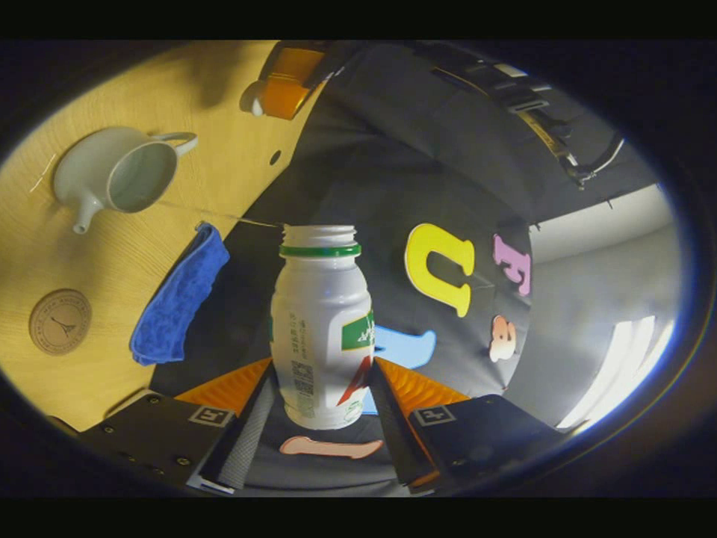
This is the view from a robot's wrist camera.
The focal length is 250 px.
Determine whether the spot at [367, 426] or the spot at [435, 134] is closer to the camera.
spot at [367, 426]
How far off is the spot at [397, 317] from the spot at [367, 426]? Use centimeters.
29.8
At what distance from the camera does the spot at [161, 251] appear? Use centimeters.
23.4
dist the spot at [160, 167] to the spot at [161, 251]? Use centimeters.
16.8
Of the spot at [386, 133] and the spot at [397, 317], which is a longer way from the camera?
spot at [386, 133]
depth of the spot at [441, 181]
Use centimeters.
83.0
